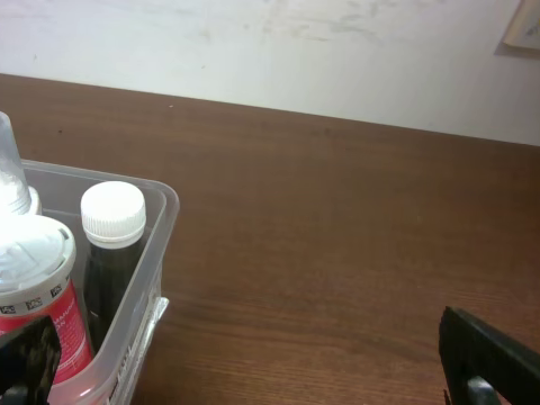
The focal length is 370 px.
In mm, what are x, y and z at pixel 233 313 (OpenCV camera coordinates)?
(-27, 82, 268)

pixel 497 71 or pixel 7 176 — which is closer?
pixel 7 176

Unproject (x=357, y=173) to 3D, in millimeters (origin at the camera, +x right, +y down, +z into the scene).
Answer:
(108, -36, 470)

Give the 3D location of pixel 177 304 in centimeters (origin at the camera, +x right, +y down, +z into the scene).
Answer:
(-6.9, 7.5, 26.5)

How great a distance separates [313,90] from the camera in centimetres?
58.2

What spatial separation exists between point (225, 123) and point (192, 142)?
7.8cm

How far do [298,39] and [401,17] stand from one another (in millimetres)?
142

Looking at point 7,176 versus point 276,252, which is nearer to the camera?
point 7,176

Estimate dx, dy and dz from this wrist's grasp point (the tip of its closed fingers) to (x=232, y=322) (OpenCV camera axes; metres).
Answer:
(-0.018, 0.052, 0.167)

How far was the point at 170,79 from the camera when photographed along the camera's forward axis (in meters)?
0.567

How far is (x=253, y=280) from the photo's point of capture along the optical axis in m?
0.297

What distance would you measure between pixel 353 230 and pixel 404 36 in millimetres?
327

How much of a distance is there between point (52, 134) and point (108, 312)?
34.2 centimetres

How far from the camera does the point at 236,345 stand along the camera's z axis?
24.7 cm

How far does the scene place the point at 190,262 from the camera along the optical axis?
301 mm

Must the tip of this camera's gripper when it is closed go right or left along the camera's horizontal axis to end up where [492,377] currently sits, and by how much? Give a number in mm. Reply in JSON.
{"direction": "right", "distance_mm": 51}

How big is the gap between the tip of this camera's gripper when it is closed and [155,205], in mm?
131

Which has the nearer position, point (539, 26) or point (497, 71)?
point (539, 26)

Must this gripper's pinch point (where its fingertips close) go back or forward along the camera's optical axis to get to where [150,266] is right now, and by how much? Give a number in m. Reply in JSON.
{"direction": "forward", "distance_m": 0.067}

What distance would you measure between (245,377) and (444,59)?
20.85 inches

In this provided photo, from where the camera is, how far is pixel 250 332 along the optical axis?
0.846 ft

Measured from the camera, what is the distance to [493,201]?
0.467 meters

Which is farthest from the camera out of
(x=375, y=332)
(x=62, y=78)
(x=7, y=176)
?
(x=62, y=78)

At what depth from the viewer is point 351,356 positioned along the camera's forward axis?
0.847 ft

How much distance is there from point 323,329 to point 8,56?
24.27 inches

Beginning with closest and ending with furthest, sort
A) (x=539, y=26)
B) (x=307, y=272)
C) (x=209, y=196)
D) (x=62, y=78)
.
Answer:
(x=307, y=272)
(x=209, y=196)
(x=539, y=26)
(x=62, y=78)

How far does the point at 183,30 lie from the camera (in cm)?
52.7
